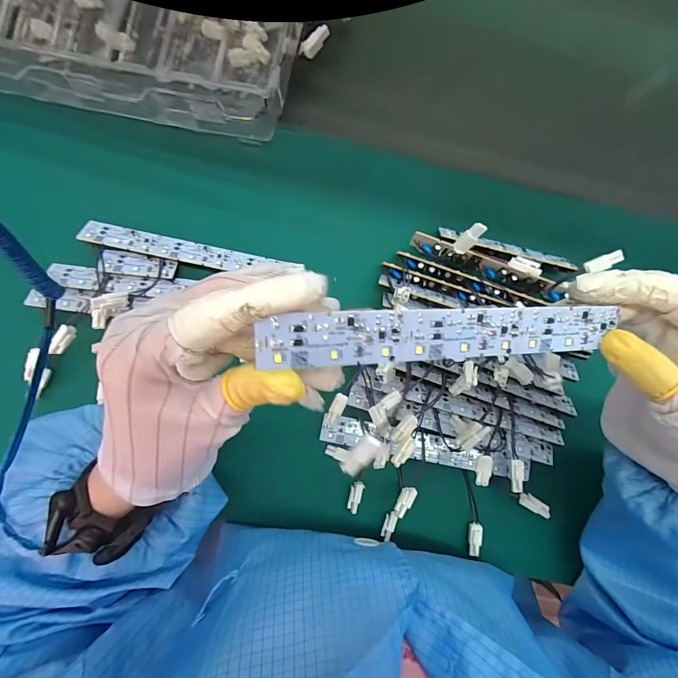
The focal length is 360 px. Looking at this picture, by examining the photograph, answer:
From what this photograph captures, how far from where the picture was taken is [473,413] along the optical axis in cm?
32.0

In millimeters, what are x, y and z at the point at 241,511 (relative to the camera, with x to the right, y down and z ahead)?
(-91, 162, 336)

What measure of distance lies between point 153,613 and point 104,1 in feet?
1.555

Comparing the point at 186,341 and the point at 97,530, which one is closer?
the point at 186,341

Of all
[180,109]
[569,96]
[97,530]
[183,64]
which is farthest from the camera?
[569,96]

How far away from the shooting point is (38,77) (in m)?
0.292

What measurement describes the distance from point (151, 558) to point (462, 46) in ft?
2.008

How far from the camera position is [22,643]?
22.5 cm

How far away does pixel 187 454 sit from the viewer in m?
0.164

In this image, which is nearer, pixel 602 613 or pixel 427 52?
pixel 602 613

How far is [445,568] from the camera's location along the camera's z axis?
0.780 ft

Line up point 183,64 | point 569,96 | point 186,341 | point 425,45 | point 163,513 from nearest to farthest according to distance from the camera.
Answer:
point 186,341 < point 163,513 < point 183,64 < point 569,96 < point 425,45

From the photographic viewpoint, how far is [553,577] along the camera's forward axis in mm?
330

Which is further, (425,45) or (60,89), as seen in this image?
(425,45)

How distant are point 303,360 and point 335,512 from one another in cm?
22.4

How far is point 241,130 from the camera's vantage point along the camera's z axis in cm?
28.6

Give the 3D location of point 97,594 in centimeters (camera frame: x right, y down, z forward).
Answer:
(-15.8, 16.8, 23.6)

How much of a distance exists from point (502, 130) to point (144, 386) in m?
0.517

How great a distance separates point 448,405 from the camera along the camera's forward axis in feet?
1.047

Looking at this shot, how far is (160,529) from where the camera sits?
0.231 metres

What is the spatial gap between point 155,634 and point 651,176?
2.780ft

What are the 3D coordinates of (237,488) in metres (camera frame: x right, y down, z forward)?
(-0.094, 0.140, 0.335)

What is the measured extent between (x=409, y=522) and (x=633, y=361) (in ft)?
0.742
